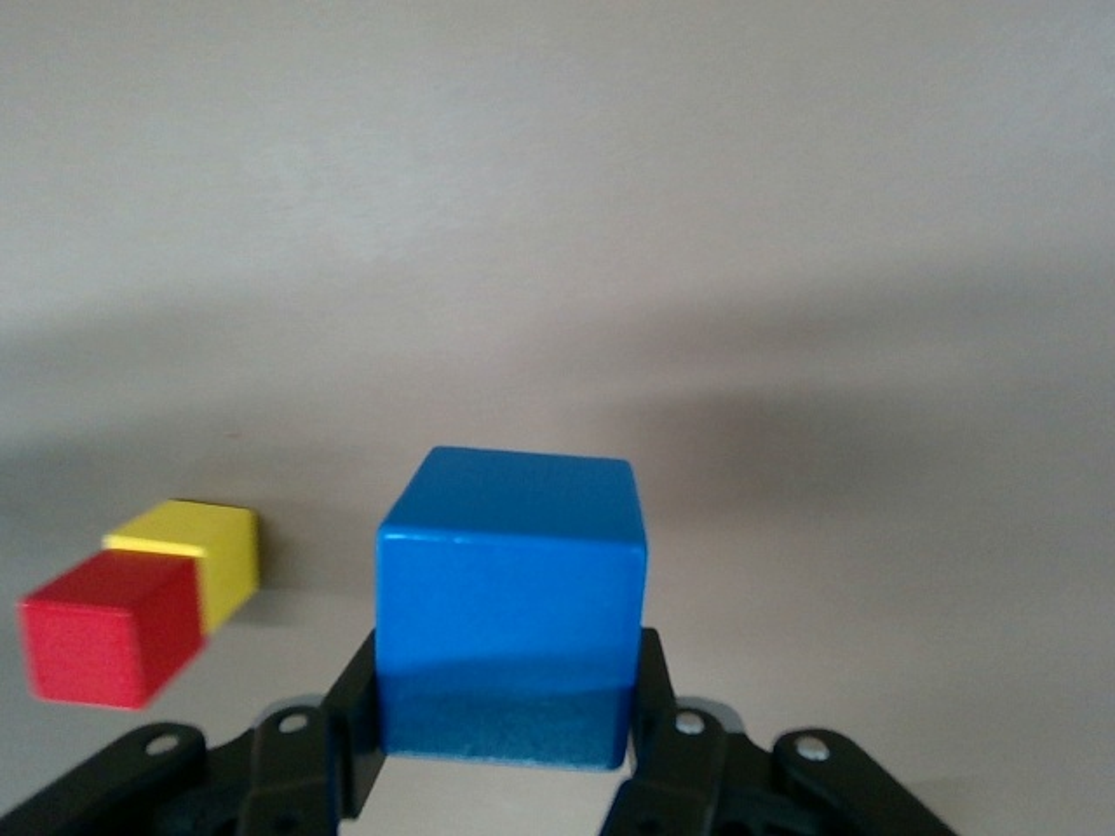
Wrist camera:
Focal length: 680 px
Does a rightward nudge carry the red block located at 114,626 away from the centre or toward the centre of the image?
toward the centre
In a nearest-first ordering of the blue block located at 513,556 and the red block located at 114,626 by distance from the camera, would placing the red block located at 114,626 first be correct or wrong?
wrong
Counting pixel columns from the left edge, does the red block located at 114,626 sit in a higher-numbered column than the blue block located at 513,556?
no
If I put my fingers on the right side of the yellow cube located at 215,535, from the camera's view, are they between the yellow cube located at 215,535 and the blue block located at 513,556?
yes
